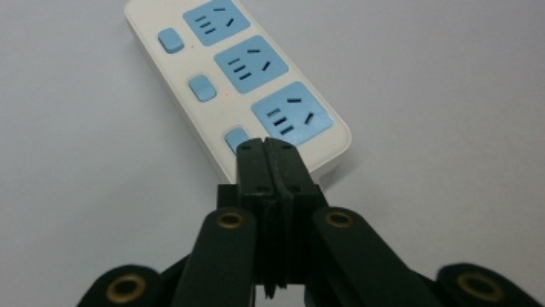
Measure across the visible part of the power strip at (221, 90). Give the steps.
Physical size: about 7.2 cm
Edge pixels: (182, 115), (283, 53)
Size in pixels = sqrt((283 - 182)^2 + (115 - 53)^2) = 119 px
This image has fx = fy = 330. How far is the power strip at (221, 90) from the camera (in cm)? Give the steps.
Depth = focal length * physical size / size in pixels = 330 * 7.2 / 119 = 20.0 cm
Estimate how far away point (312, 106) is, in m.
0.18
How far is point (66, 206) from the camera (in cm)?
19.5
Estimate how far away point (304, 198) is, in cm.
8.0
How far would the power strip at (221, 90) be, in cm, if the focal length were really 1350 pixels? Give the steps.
Depth = focal length * physical size / size in pixels = 1350 * 7.2 / 119 = 81.7 cm
